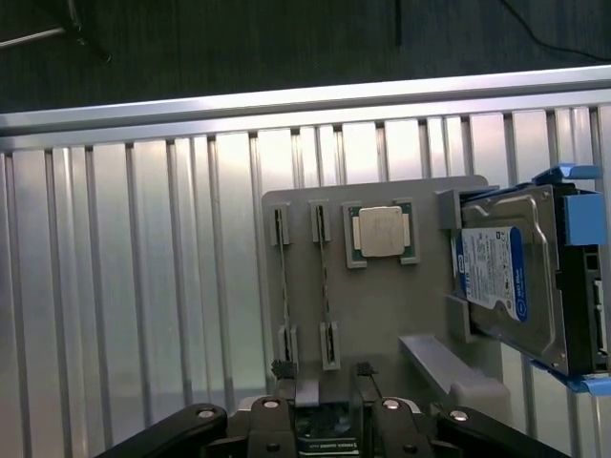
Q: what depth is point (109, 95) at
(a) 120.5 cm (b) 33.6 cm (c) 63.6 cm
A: (a) 120.5 cm
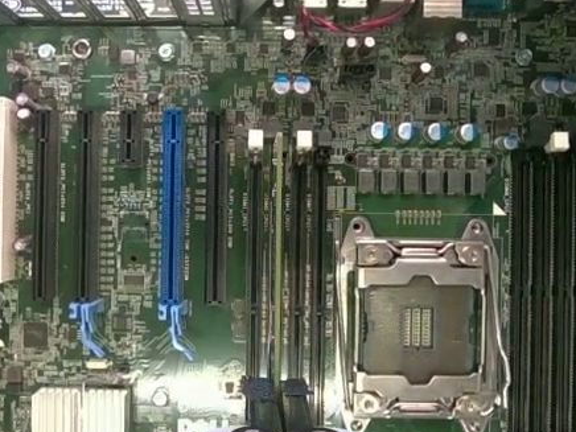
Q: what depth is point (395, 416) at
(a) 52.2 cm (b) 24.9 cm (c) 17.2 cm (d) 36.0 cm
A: (b) 24.9 cm
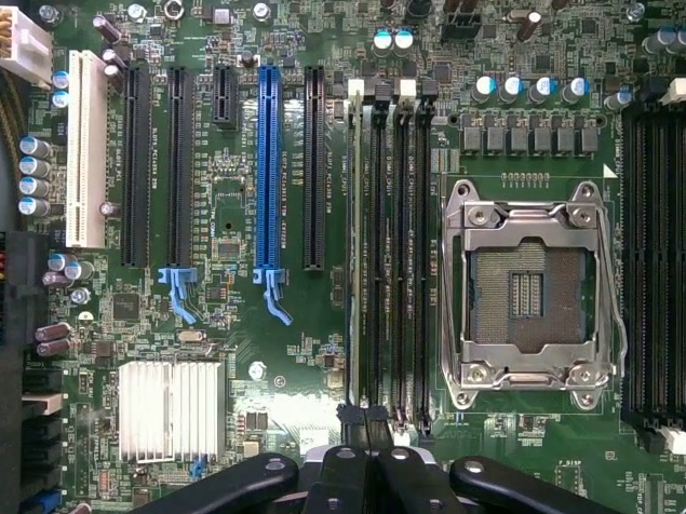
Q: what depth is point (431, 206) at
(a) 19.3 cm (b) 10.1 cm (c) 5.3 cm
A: (a) 19.3 cm
